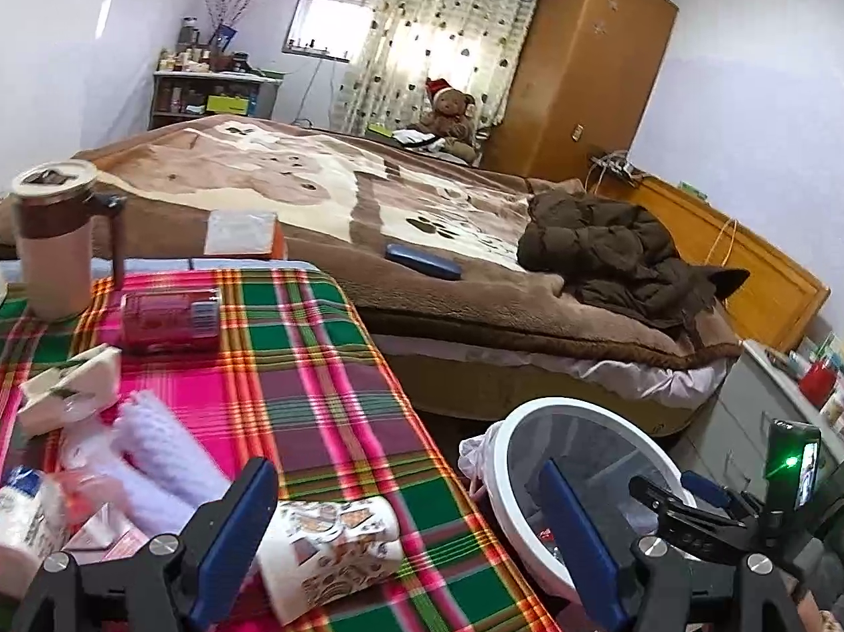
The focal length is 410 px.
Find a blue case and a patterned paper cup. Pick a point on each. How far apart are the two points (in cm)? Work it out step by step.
Blue case: pixel (423, 260), depth ~ 75.6 cm
Patterned paper cup: pixel (332, 548), depth ~ 19.0 cm
Offset in the image plane ~ 28.2 cm
Depth offset = 75.6 - 19.0 = 56.6 cm
Total distance = sqrt(offset in the image plane**2 + depth offset**2) = sqrt(28.2**2 + 56.6**2) = 63.2 cm
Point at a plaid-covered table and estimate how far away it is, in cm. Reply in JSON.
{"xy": [292, 374], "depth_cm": 33.5}
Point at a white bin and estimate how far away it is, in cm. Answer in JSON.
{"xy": [513, 427], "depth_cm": 35.8}
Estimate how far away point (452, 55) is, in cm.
208.4
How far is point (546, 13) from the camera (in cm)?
171.5
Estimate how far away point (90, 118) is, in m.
1.233
